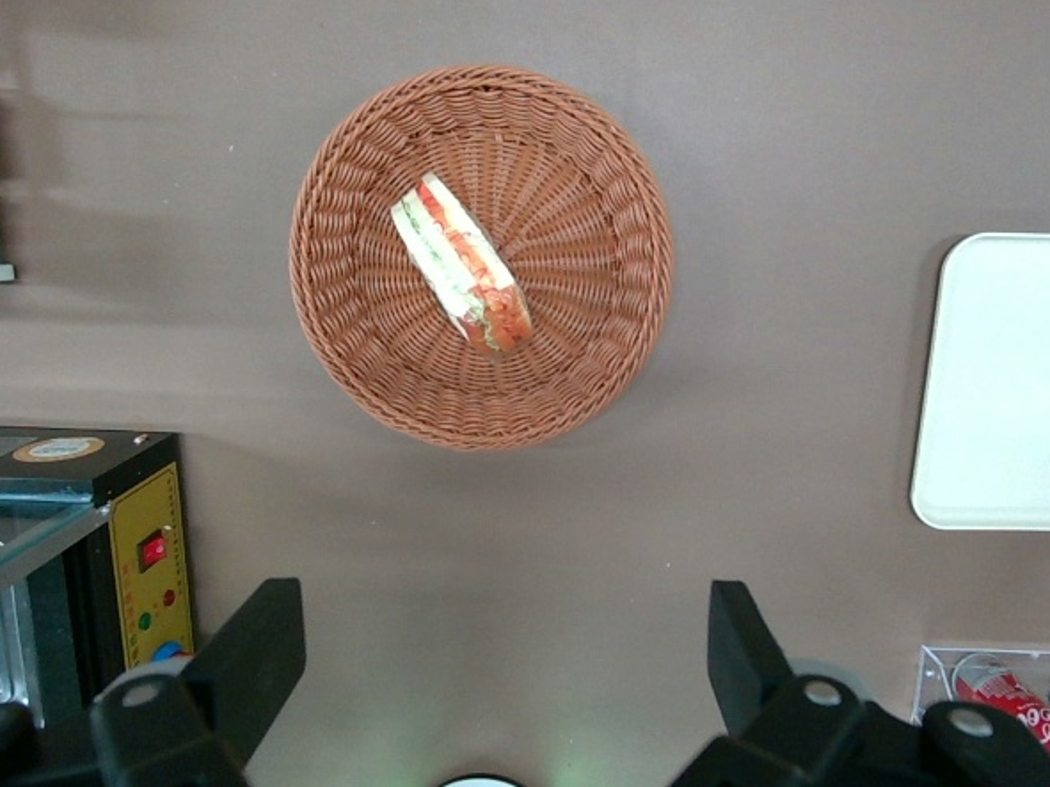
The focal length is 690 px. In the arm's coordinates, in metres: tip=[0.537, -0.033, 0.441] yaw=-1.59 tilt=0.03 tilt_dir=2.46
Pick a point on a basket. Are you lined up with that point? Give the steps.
Basket: pixel (544, 169)
Spot straight below the gripper: (553, 338)
Error right in the picture ~ -0.006 m
Error up in the picture ~ 0.137 m
Picture right, in the arm's axes = (cos(yaw), sin(yaw)) = (cos(-1.59), sin(-1.59)) = (-0.019, -1.000)
Picture up, in the arm's axes = (-sin(yaw), cos(yaw)) = (1.000, -0.019)
Move = error right * picture right + error up * picture up = -0.006 * (-0.019, -1.000) + 0.137 * (1.000, -0.019) = (0.137, 0.003) m
New position = tip + move = (0.537, -0.033) + (0.137, 0.003) = (0.674, -0.030) m
Distance to move = sqrt(0.137**2 + 0.003**2) = 0.137 m
Lined up (within 0.02 m)? 0.137 >= 0.02, so no
